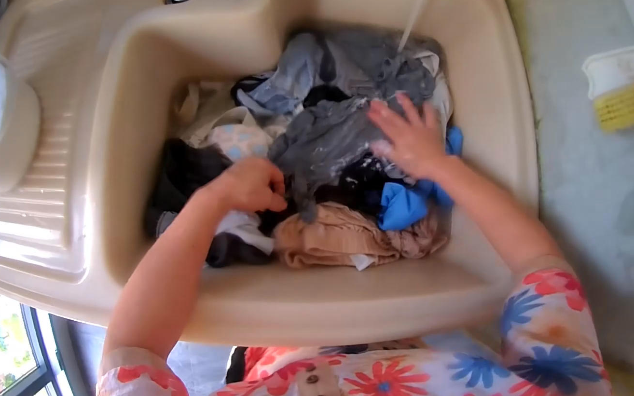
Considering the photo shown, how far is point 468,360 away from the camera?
0.200 meters

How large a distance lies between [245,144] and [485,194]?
0.354m

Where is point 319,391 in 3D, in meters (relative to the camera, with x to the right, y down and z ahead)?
(0.002, 0.168, 0.218)

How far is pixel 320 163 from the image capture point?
0.444 meters

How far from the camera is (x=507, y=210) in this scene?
34.2 cm

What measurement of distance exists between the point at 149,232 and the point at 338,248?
0.906 feet

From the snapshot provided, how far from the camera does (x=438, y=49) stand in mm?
506

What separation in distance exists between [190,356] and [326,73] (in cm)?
130.5

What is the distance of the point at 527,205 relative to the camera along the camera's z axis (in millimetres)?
355

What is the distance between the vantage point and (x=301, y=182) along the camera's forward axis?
41.3cm

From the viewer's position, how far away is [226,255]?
39.5 cm

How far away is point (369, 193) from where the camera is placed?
464mm

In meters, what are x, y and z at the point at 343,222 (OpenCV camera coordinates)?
(0.038, 0.035, 0.427)

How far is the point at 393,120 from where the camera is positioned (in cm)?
44.6

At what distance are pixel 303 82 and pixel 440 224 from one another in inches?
13.32

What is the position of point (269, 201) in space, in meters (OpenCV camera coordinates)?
(-0.058, 0.005, 0.368)

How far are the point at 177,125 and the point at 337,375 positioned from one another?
433 mm

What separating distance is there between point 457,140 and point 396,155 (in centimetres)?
13.7
